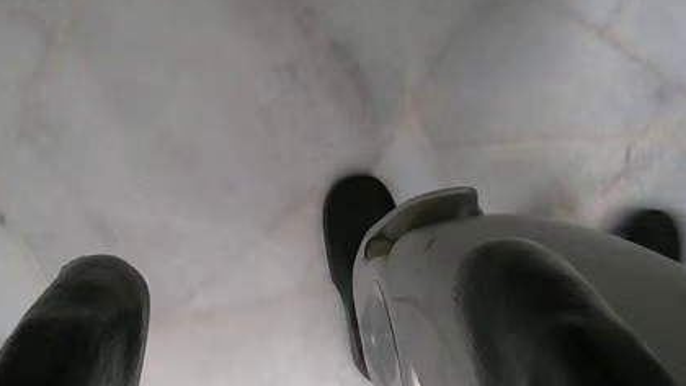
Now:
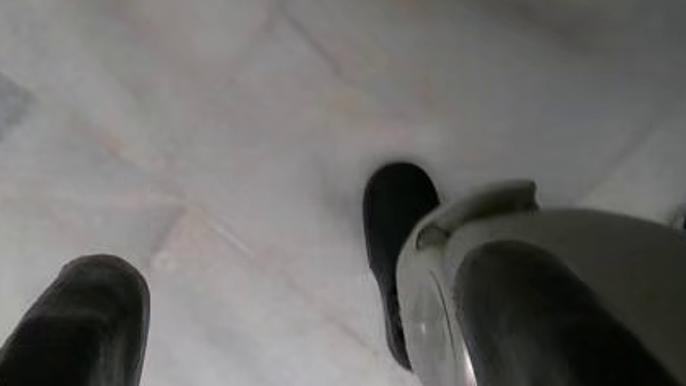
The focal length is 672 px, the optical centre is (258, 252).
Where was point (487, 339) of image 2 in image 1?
on the gripper
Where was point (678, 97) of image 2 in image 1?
out of view
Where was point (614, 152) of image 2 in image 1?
out of view
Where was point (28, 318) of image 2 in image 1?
on the gripper
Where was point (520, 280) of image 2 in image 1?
on the gripper
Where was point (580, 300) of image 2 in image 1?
on the gripper
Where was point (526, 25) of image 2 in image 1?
out of view
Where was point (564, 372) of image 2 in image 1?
on the gripper
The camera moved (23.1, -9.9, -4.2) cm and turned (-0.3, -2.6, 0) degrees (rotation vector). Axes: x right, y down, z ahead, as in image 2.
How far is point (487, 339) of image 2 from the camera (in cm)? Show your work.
In image 1: it moves with the camera, so can't triangulate
Depth ≈ 9.3 cm
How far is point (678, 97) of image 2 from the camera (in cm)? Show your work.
In image 1: out of view, so can't triangulate
Depth ≈ 56.5 cm
